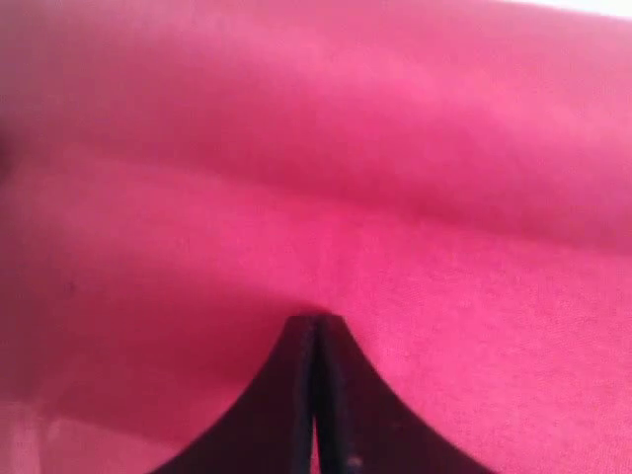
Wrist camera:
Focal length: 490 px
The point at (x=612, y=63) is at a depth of 10.0 cm.
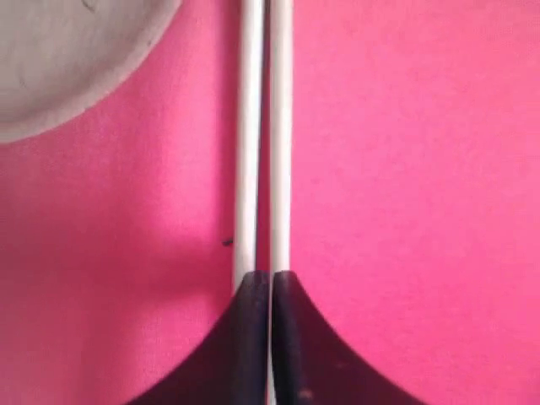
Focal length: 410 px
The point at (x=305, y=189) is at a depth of 12.9 cm.
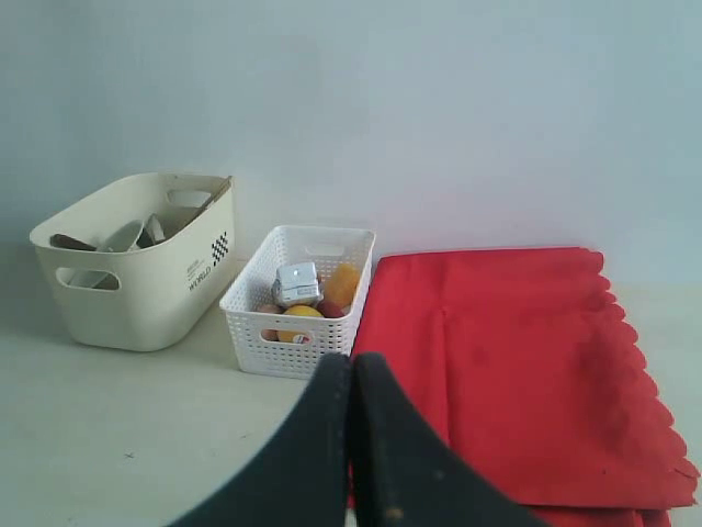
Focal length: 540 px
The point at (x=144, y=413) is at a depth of 55.6 cm.
